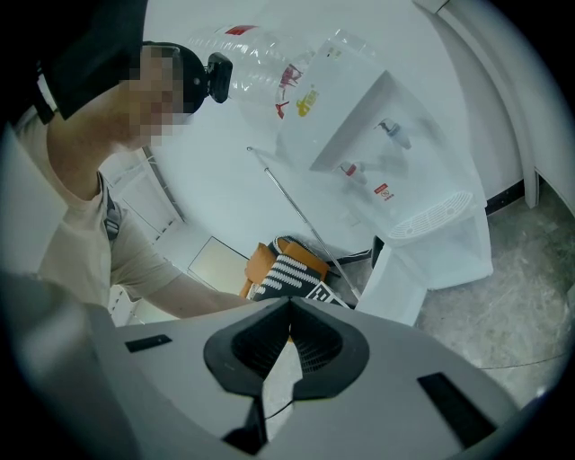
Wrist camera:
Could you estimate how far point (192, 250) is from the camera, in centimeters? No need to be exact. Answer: Maybe 274 centimeters.
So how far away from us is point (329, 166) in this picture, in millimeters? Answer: It's roughly 290 millimeters from the lens.
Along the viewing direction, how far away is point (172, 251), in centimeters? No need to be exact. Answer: 263 centimeters, roughly.
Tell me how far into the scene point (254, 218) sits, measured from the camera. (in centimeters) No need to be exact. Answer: That's 128 centimeters.
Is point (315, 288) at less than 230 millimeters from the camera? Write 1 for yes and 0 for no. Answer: 0
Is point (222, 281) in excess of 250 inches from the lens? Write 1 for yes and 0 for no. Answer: 0
